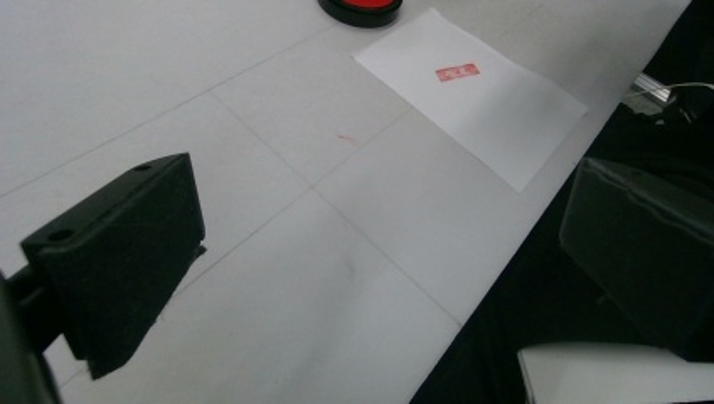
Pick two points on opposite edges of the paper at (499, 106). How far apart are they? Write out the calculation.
Actual size ~ 14.9 cm
Opposite edges: (401, 27), (553, 150)
Size in the image = sqrt((553 - 401)**2 + (150 - 27)**2) = 196 px
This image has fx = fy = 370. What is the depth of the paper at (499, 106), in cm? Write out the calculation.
Distance = focal length * actual size / size in the image = 370 * 14.9 / 196 = 28.1 cm
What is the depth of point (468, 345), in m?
0.19
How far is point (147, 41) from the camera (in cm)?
23.4
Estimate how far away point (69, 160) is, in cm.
18.6
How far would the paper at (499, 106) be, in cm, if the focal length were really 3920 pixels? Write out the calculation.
Distance = focal length * actual size / size in the image = 3920 * 14.9 / 196 = 298.0 cm
